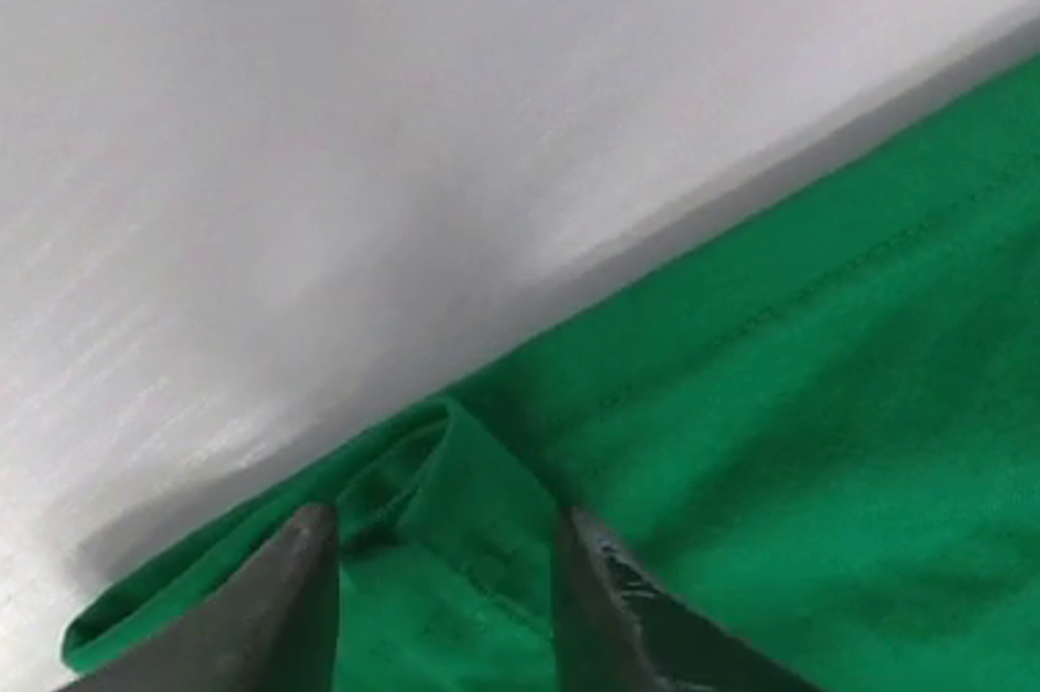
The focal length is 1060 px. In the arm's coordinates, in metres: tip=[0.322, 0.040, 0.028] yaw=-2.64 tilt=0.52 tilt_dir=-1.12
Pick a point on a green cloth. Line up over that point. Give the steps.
Green cloth: pixel (967, 430)
Going straight down, the gripper lands at: (422, 526)
Offset right in the image ~ 0.081 m
Offset up in the image ~ 0.011 m
Image right, in the arm's axes = (cos(yaw), sin(yaw)) = (cos(-2.64), sin(-2.64)) = (-0.877, -0.481)
Image up, in the arm's axes = (-sin(yaw), cos(yaw)) = (0.481, -0.877)
Move = offset right * image right + offset up * image up = 0.081 * (-0.877, -0.481) + 0.011 * (0.481, -0.877) = (-0.066, -0.049) m
New position = tip + move = (0.322, 0.040) + (-0.066, -0.049) = (0.256, -0.009) m
Distance to move = sqrt((-0.066)**2 + (-0.049)**2) = 0.082 m
Lined up to begin with (within 0.02 m)? 0.082 >= 0.02, so no
